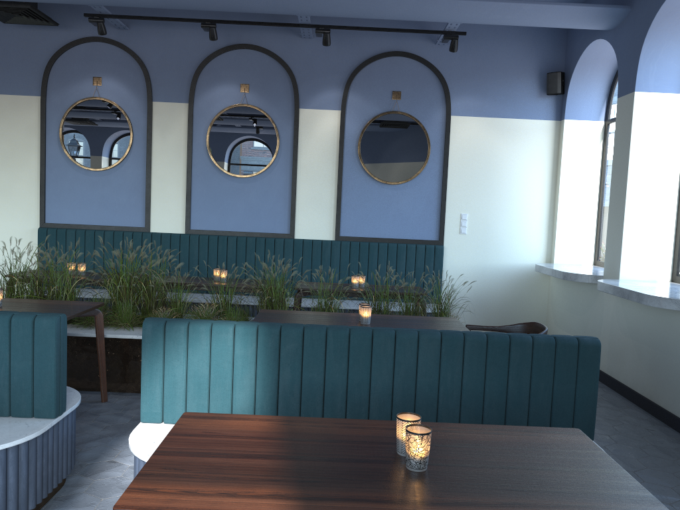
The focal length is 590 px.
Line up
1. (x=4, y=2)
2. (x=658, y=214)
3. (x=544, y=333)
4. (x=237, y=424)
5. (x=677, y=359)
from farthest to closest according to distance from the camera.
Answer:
(x=4, y=2)
(x=658, y=214)
(x=677, y=359)
(x=544, y=333)
(x=237, y=424)

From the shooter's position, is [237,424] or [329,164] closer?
[237,424]

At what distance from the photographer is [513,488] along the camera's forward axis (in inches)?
65.2

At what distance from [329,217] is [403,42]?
2.21 m

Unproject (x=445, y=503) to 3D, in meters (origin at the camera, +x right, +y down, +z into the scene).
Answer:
(0.28, 0.65, 1.55)

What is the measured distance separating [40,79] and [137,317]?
3647 mm

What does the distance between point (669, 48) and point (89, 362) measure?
5531mm

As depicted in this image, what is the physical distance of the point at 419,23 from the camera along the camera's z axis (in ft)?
22.5

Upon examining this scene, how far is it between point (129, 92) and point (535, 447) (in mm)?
6353

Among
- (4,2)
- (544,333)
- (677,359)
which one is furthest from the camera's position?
(4,2)

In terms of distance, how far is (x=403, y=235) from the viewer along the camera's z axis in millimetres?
7033

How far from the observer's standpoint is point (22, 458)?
2631 millimetres

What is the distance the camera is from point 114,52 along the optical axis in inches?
270

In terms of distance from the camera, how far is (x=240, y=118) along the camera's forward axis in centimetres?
691

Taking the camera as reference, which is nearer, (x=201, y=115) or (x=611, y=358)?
(x=611, y=358)

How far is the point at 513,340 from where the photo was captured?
2815 mm

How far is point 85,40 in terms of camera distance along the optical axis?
6810 mm

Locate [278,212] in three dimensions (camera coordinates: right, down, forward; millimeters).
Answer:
(-730, -501, 7003)

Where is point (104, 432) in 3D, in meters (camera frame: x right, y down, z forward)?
(-1.53, 1.16, 3.83)

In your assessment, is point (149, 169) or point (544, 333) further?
point (149, 169)

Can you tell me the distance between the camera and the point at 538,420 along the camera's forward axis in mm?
2838

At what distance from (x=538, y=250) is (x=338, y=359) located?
4912 mm

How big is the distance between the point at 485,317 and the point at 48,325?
5359mm
